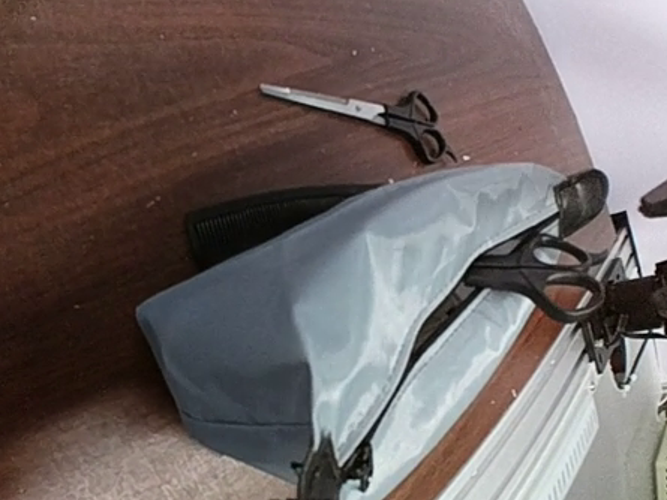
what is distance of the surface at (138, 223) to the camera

~19.2 cm.

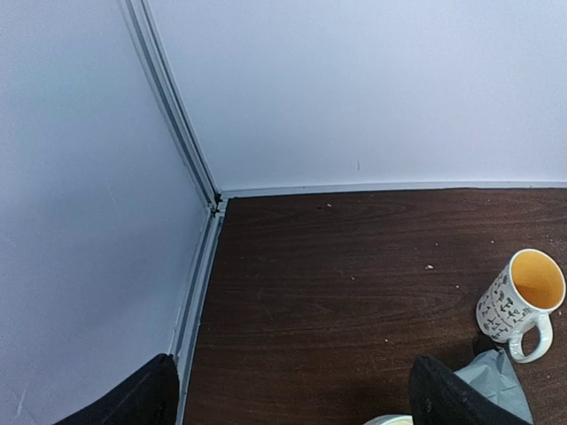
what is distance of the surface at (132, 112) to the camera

~36.1 cm.

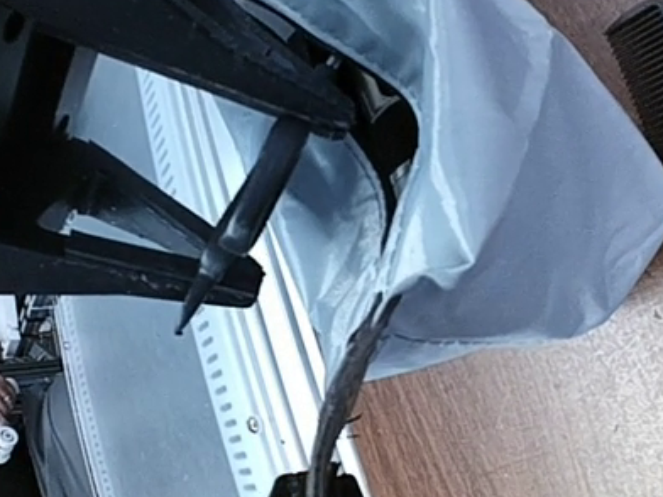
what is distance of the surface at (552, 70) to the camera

~10.8 cm.

